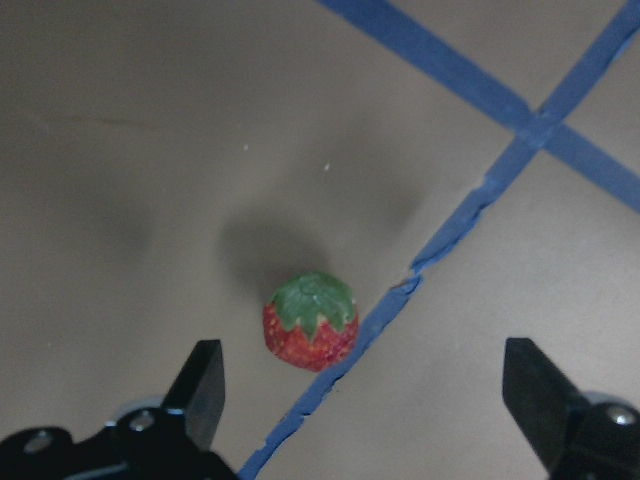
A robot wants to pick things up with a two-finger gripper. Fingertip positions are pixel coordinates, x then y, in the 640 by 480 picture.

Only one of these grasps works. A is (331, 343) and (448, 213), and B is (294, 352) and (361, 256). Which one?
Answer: B

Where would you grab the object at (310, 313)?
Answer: [[230, 307], [386, 295]]

